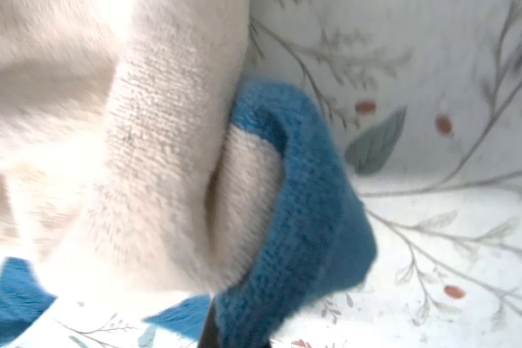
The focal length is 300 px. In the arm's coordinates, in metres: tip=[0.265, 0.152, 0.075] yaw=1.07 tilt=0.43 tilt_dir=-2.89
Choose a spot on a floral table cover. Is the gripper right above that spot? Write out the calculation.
Floral table cover: pixel (466, 11)
Where the gripper would land: (270, 225)
Offset right in the picture ≈ 0.075 m
Offset up in the picture ≈ 0.091 m
Picture right, in the arm's axes = (cos(yaw), sin(yaw)) = (cos(1.07), sin(1.07)) = (0.480, 0.877)
Picture up, in the arm's axes = (-sin(yaw), cos(yaw)) = (-0.877, 0.480)
Move = offset right × picture right + offset up × picture up = 0.075 × (0.480, 0.877) + 0.091 × (-0.877, 0.480) = (-0.044, 0.109) m
Goal = tip + move = (0.265, 0.152) + (-0.044, 0.109) = (0.221, 0.261) m
Length of the move = √((-0.044)² + 0.109²) = 0.118 m
Lined up (within 0.02 m)? 0.118 ≥ 0.02, so no
